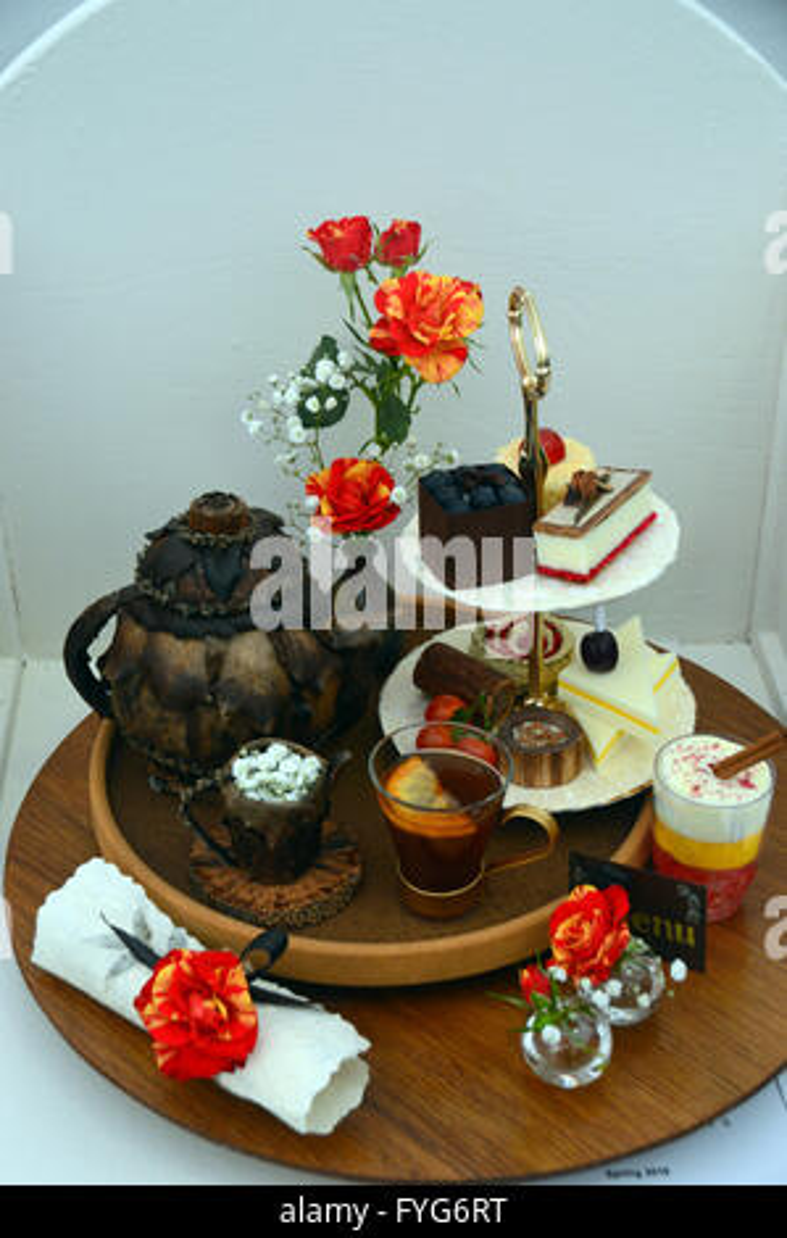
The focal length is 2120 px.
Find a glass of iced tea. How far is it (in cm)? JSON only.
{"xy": [448, 815], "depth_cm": 102.2}
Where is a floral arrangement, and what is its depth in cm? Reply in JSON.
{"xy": [372, 372], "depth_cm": 118.9}
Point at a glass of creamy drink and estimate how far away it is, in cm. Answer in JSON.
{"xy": [709, 820], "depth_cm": 104.6}
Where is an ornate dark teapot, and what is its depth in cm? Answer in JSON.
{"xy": [217, 649], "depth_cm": 109.1}
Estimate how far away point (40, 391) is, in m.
1.294
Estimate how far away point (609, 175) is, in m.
1.223
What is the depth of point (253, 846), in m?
1.047
